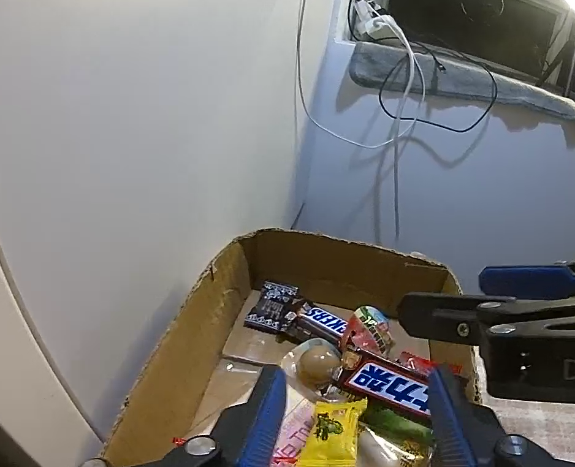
Q: How much distance separates the camera from the spot at (x=293, y=429), in millimeters? Digits only.
A: 175
Q: The cardboard box located at (x=181, y=334) — depth, in millimeters? Digits only. Answer 'missing' if you can't see it.
A: 212
Q: Please tell me the depth of the spot at (x=123, y=68) as seen from the camera. Answer in millimeters. Digits only.
A: 158
